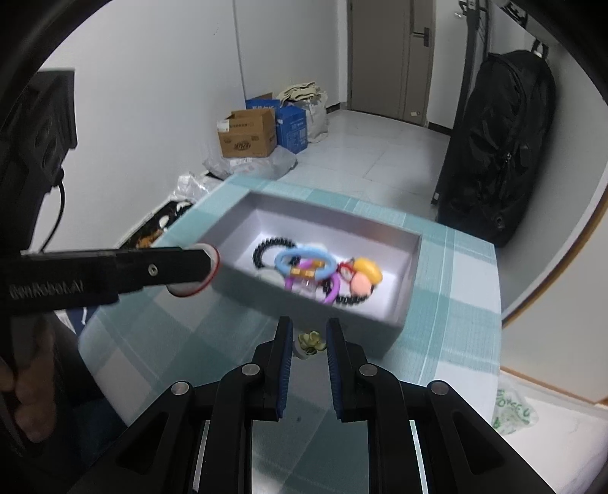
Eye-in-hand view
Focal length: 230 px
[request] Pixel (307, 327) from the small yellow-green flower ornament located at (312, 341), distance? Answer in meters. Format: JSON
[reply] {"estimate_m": 0.078}
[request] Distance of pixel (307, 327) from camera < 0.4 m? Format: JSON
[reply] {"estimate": true}
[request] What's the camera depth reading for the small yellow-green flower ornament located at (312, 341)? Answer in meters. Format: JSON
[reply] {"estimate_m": 0.113}
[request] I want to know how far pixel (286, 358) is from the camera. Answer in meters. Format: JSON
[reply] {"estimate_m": 0.087}
